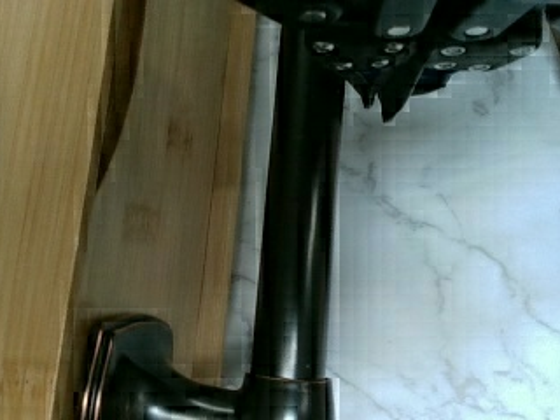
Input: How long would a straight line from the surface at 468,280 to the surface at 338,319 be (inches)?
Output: 2.1 inches.
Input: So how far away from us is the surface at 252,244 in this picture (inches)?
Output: 9.3 inches.
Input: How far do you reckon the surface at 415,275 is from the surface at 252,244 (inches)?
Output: 2.7 inches.
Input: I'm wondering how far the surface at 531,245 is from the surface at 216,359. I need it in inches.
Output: 5.2 inches.
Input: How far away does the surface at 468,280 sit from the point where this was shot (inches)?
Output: 8.6 inches.
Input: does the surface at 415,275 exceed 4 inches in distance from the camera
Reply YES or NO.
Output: YES.
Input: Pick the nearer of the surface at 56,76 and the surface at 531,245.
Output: The surface at 56,76.
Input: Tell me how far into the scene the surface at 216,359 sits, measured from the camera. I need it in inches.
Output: 8.7 inches.
